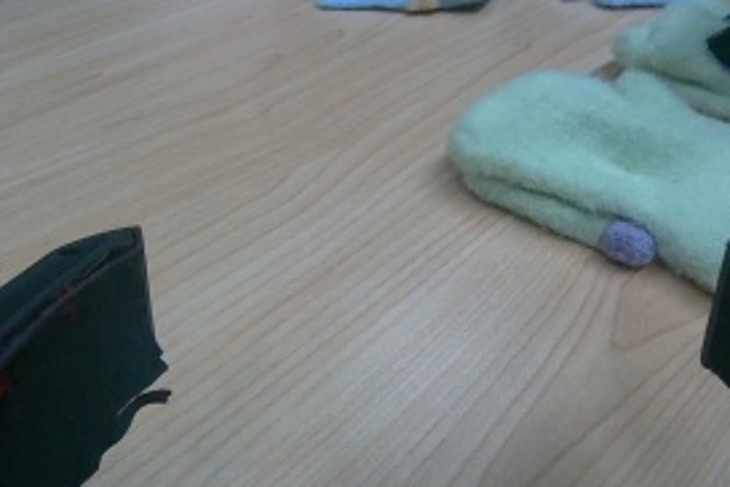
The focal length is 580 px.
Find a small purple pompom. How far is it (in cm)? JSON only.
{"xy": [627, 244], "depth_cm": 17.0}
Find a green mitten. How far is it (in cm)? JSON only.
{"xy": [589, 153], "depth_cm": 18.6}
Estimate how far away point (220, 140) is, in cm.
24.6
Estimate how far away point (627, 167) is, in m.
0.18
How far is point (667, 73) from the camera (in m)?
0.24
